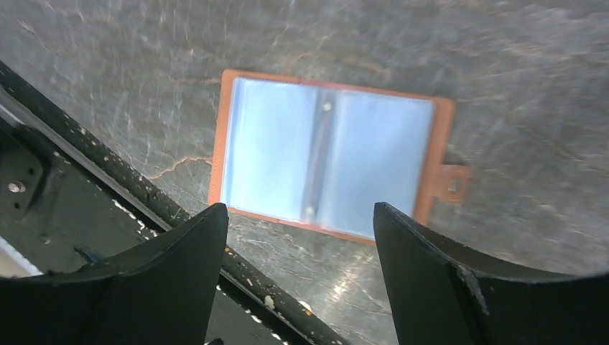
**Question:** What width must the gripper clear to close on the card holder in cm? Just the number.
**Answer:** 10.2

**Question:** Checking: how far is the card holder from my camera right now in cm? Just the number.
**Answer:** 21.0

**Question:** What is the true length of the card holder, not its size in pixels in cm? Just the number.
**Answer:** 17.8

